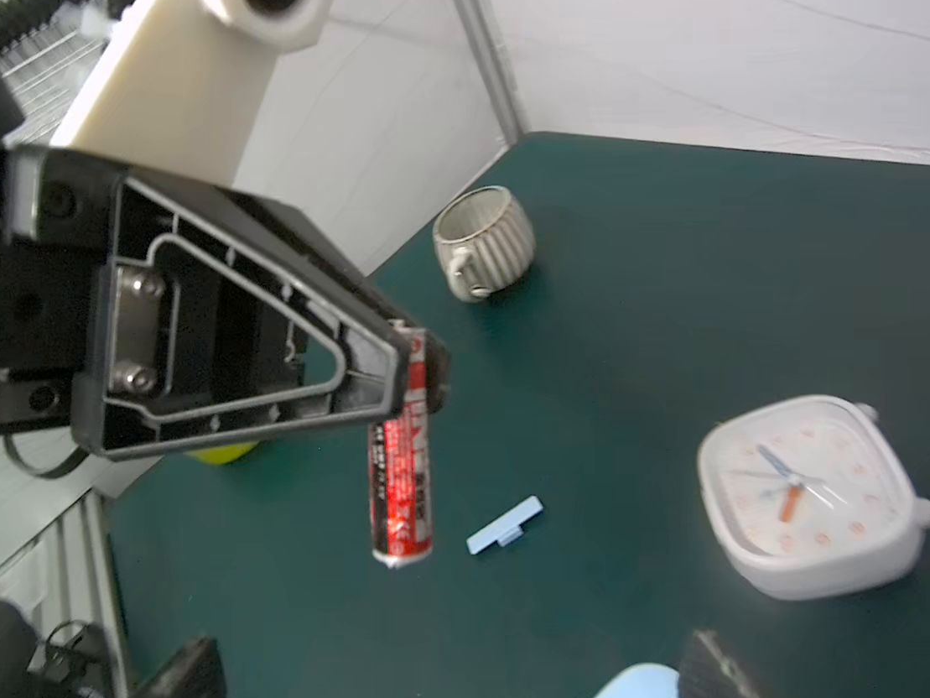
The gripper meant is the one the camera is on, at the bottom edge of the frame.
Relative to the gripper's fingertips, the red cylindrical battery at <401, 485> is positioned 0.009 m left, 0.006 m up and 0.038 m forward.
